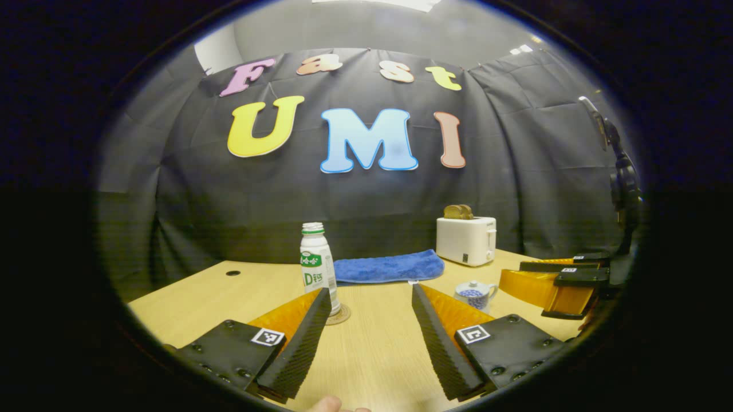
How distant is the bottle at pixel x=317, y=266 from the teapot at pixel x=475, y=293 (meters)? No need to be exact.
approx. 0.27m

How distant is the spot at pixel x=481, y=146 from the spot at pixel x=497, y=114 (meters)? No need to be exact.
approx. 0.33m

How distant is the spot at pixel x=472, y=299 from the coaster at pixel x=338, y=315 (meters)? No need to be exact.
approx. 0.25m

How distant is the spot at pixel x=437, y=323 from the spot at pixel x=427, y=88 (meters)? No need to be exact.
approx. 1.11m

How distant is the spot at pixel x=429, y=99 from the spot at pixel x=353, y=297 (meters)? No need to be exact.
approx. 1.02m

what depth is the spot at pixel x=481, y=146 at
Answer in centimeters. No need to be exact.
approx. 80cm

